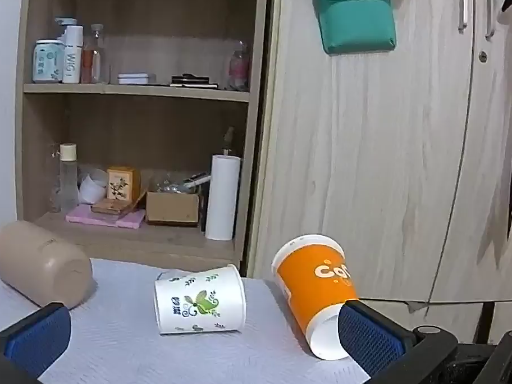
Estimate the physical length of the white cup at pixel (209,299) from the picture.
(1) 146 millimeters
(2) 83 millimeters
2

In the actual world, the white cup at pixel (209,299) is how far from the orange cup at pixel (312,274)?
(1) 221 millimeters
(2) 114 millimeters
2

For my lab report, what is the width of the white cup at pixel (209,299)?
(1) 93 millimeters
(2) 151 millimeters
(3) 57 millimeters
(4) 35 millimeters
3

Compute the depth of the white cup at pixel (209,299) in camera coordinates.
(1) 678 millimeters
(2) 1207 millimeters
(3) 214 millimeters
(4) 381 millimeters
4

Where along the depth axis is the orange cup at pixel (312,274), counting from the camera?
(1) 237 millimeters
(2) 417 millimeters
2

